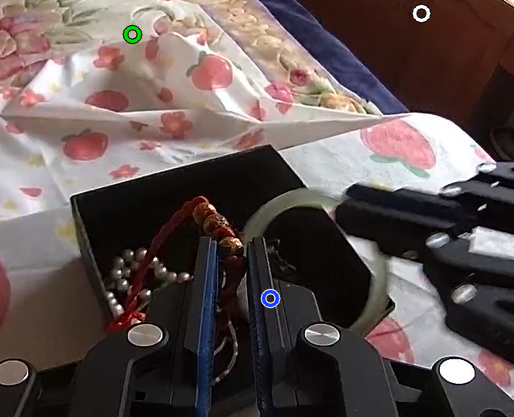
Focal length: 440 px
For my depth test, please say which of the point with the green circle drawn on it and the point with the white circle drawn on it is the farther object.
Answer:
The point with the white circle drawn on it.
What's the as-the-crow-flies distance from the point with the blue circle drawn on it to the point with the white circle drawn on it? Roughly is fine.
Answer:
Approximately 146 cm.
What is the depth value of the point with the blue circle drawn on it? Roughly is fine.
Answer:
Approximately 9 cm.
